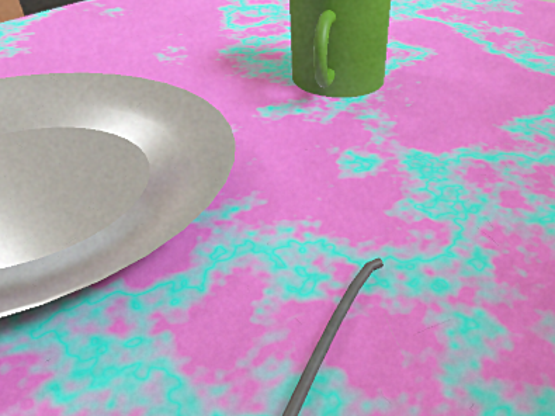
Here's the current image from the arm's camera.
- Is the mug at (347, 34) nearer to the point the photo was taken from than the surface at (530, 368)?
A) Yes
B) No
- B
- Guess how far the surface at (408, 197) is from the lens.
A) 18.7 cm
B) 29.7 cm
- B
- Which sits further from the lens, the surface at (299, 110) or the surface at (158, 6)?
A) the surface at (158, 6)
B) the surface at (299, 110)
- A
